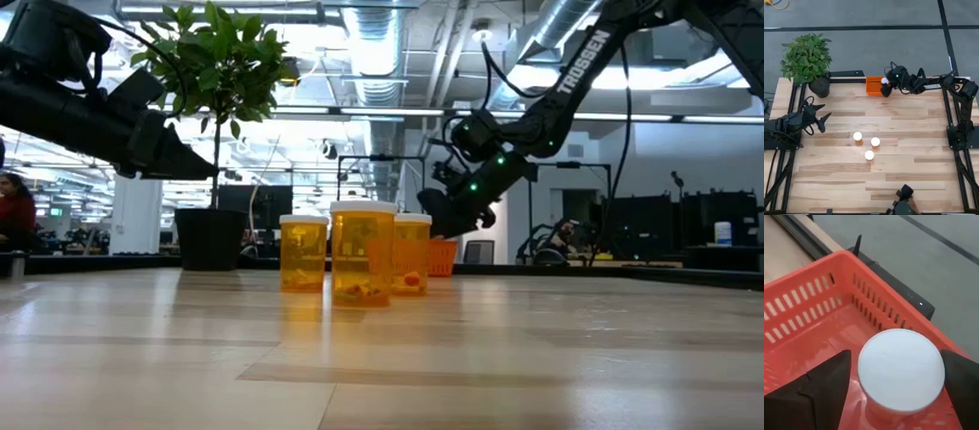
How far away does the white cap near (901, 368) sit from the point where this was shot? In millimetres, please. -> The range from the camera to the white cap near (901, 368) is 94 mm.
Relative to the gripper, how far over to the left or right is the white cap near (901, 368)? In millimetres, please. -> The horizontal offset in the image from the tool tip to the white cap near (901, 368) is 1 mm to the right.
